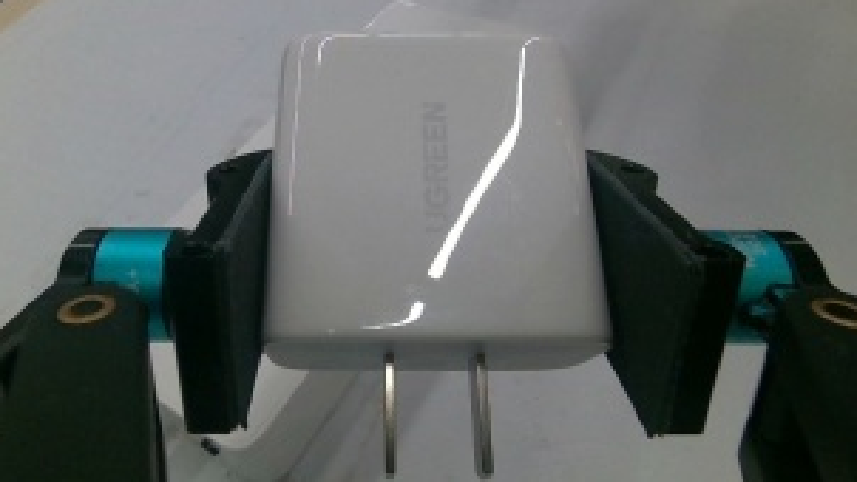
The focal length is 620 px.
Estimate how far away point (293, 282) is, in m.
0.088
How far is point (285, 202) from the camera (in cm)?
9.3
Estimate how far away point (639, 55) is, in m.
0.300
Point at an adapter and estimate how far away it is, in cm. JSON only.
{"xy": [438, 270], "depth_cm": 8.8}
